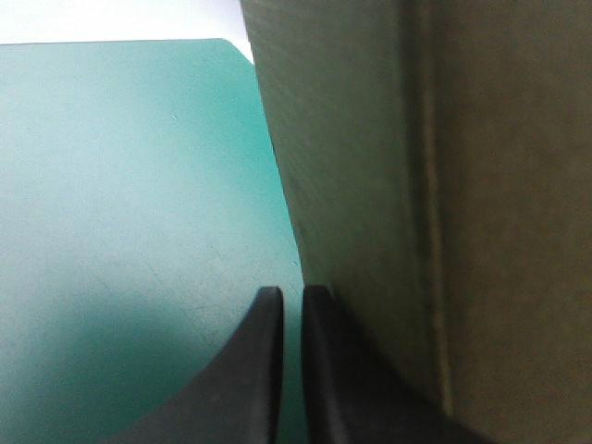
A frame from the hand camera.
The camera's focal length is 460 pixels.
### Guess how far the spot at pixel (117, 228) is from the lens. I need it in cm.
42.3 centimetres.

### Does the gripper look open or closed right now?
It looks almost closed, with just a narrow gap between the fingertips.

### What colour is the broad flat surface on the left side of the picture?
It is teal green.

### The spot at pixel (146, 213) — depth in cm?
45.4 centimetres.

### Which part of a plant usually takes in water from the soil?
The roots

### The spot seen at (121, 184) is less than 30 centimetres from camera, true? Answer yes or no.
No.

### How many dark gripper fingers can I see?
There are two dark fingers.

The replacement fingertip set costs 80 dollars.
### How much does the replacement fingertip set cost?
80 dollars

